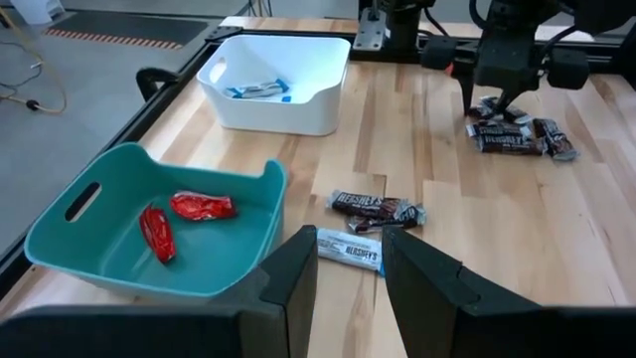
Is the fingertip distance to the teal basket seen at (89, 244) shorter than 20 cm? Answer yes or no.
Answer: no
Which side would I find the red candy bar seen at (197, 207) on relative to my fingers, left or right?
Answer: Left, I think.
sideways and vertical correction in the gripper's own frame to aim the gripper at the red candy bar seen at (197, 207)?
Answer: It's 14.7 cm left and 9.1 cm down in the gripper's frame.
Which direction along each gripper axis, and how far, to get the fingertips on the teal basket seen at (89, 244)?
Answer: The TCP reaches the teal basket seen at (89, 244) after a tool-frame translation of 24.2 cm left, 11.2 cm down and 18.1 cm forward.
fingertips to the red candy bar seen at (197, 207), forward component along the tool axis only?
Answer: 22.5 cm.
